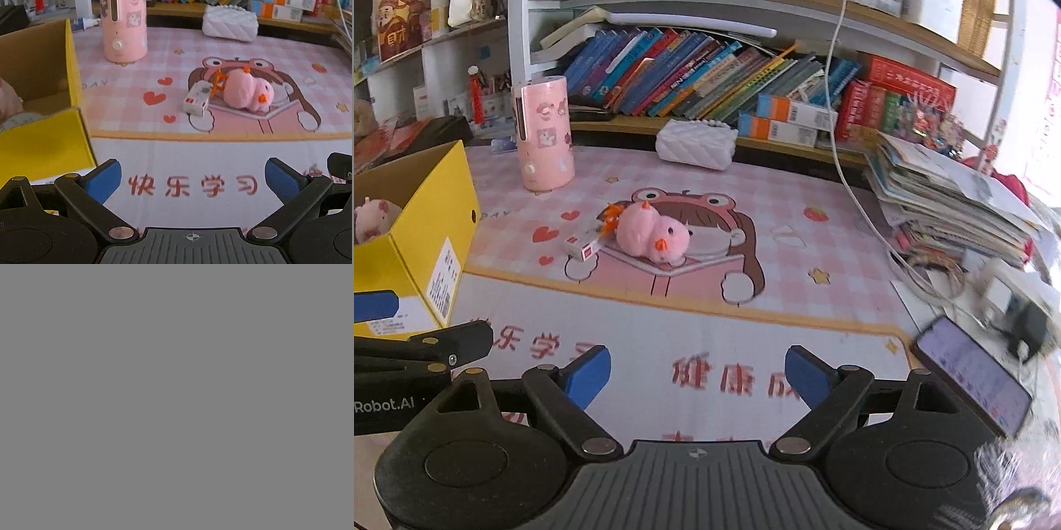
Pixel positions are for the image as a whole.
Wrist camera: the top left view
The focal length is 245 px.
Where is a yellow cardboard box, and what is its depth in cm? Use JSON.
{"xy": [13, 170], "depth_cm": 14.7}
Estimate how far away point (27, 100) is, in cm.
32.1
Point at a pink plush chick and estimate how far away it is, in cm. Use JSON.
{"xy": [246, 90], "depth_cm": 32.1}
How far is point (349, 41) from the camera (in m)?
0.476
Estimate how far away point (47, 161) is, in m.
0.161
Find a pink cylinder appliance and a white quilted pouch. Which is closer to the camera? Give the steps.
Pink cylinder appliance: pixel (124, 27), depth ≈ 38.8 cm
White quilted pouch: pixel (230, 27), depth ≈ 51.2 cm
Compare the depths: 38.8 < 51.2
Closer: pink cylinder appliance
